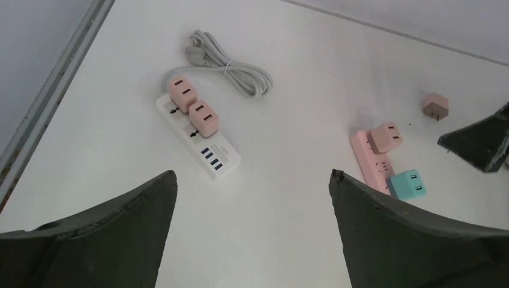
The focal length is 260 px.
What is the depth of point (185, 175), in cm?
39.0
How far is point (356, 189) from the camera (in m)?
0.111
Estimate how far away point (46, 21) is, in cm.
41.3
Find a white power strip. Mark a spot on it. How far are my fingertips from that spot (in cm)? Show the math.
Where the fingertips would meet: pixel (253, 175), depth ≈ 14.9 cm
White power strip: pixel (191, 140), depth ≈ 38.2 cm
Ahead = object depth - fingertip depth = 38.2 - 14.9 = 23.3 cm
Right of the fingertips ≈ -9.4 cm
Down from the fingertips ≈ -2.4 cm
Total distance = sqrt(ahead^2 + right^2 + down^2) = sqrt(23.3^2 + (-9.4)^2 + (-2.4)^2) = 25.2 cm
